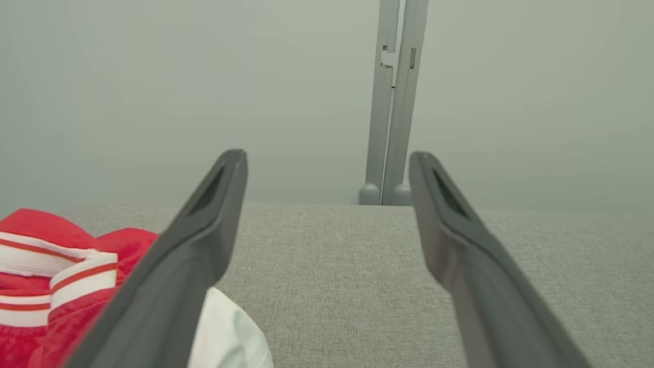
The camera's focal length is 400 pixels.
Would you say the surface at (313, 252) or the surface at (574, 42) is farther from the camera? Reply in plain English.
Looking at the surface at (313, 252) and the surface at (574, 42), the one further back is the surface at (574, 42).
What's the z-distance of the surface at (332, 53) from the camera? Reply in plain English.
From the viewpoint of this photo, the surface at (332, 53) is 663 millimetres away.
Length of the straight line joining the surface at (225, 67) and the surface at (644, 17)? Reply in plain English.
A straight line from the surface at (225, 67) to the surface at (644, 17) would be 709 millimetres long.
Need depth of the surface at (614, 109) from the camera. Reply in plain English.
The z-distance from the camera to the surface at (614, 109) is 714 millimetres.
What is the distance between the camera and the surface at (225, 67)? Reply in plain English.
From the lens, the surface at (225, 67) is about 669 millimetres away.
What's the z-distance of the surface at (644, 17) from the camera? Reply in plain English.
The camera sees the surface at (644, 17) at a depth of 640 millimetres.
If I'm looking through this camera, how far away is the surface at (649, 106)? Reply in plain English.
From the lens, the surface at (649, 106) is about 712 millimetres away.
